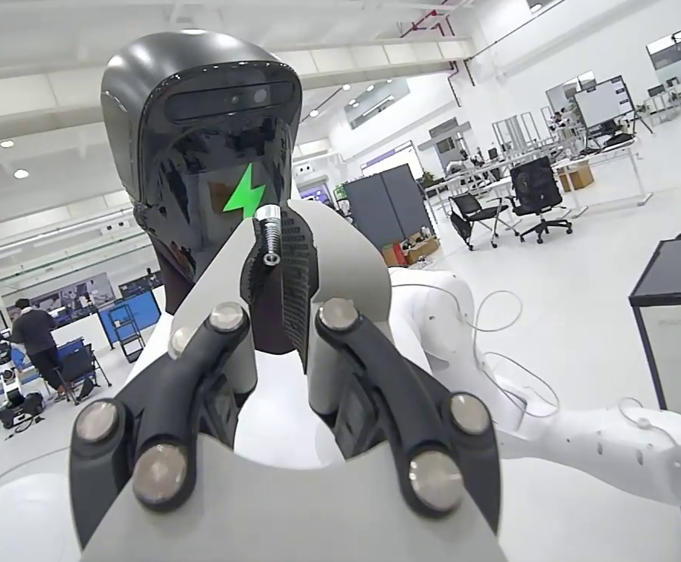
Measured from the camera, the point at column 73, row 156 is 528 centimetres away.
The distance separating the point at column 391, row 435 and the point at column 559, row 336 is roughly 305 centimetres.
The range from the camera to the point at column 391, row 435 is 7 centimetres.
Seen from the camera, the point at column 395, row 106 lies at a depth of 686 centimetres.
Measured from the camera, the point at column 80, row 43 is 368 centimetres away.
The distance between the camera and the point at column 43, row 439 comes out to 390 centimetres.
